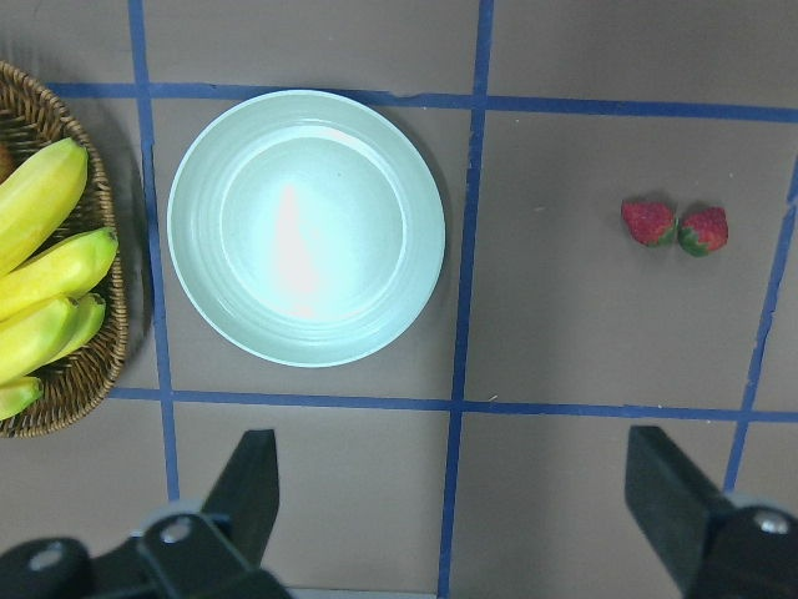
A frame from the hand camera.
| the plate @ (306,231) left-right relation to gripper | Left |
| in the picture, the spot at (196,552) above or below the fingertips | Below |
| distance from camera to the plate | 0.432m |
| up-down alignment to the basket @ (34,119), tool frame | 0.109m up |
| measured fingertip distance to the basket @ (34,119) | 0.401m |
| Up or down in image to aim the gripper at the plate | Up |
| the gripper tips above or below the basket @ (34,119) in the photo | Below |
